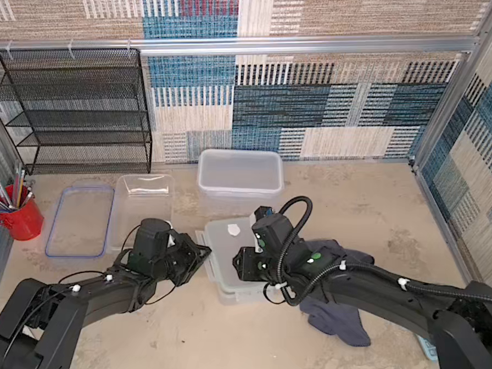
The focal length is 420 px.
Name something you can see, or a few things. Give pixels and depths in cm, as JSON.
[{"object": "blue-rimmed clear lid", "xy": [79, 229], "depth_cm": 111.5}, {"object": "red pencil cup", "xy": [24, 223], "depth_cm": 103.0}, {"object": "clear far lunch box", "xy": [231, 180], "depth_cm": 105.1}, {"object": "pens in red cup", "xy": [21, 190], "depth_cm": 103.0}, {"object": "black mesh shelf rack", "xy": [66, 110], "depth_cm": 111.2}]
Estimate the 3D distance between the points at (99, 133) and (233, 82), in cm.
39.7
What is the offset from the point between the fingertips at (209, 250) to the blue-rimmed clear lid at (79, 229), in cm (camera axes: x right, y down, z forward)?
-34.6, -3.8, 17.9
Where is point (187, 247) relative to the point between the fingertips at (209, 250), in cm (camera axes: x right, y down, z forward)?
-4.6, -1.6, -9.6
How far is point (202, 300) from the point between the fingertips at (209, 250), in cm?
12.3
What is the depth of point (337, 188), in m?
1.174
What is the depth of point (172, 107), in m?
1.114
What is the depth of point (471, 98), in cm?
102.3
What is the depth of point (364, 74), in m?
1.049
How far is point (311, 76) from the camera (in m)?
1.053
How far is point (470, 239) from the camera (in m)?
1.044
